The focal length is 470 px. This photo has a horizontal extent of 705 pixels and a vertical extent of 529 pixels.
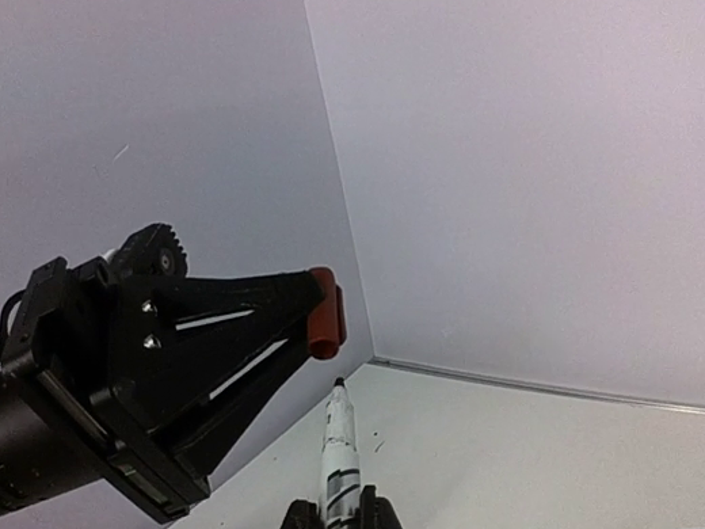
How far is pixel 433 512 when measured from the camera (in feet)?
1.566

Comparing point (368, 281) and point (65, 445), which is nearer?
point (65, 445)

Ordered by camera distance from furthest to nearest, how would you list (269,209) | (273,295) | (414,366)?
(414,366), (269,209), (273,295)

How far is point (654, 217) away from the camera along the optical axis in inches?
20.22

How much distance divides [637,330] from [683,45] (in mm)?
382

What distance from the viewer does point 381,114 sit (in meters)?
0.714

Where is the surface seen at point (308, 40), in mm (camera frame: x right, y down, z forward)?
(-72, -382, 732)

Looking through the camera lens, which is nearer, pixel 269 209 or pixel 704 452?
pixel 704 452

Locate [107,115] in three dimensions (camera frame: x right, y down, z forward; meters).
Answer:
(-0.280, -0.174, 0.471)

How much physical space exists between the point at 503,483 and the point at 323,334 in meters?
0.452

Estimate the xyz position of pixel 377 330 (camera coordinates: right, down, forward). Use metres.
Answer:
(0.048, 0.125, 0.887)

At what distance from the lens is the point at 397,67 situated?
2.177 feet

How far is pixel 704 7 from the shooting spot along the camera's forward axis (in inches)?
15.03

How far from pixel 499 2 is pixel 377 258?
18.49 inches

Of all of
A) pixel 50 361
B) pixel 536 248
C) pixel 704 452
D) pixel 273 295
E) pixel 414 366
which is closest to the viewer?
pixel 50 361

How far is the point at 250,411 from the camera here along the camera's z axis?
16.0 cm

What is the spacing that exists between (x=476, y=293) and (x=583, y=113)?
0.323m

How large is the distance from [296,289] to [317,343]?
2.3 cm

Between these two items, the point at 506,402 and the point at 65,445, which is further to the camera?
the point at 506,402

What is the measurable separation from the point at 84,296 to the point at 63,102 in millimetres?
396

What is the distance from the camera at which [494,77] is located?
1.916ft

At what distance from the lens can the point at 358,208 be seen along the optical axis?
2.668 ft

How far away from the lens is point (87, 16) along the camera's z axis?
430 millimetres
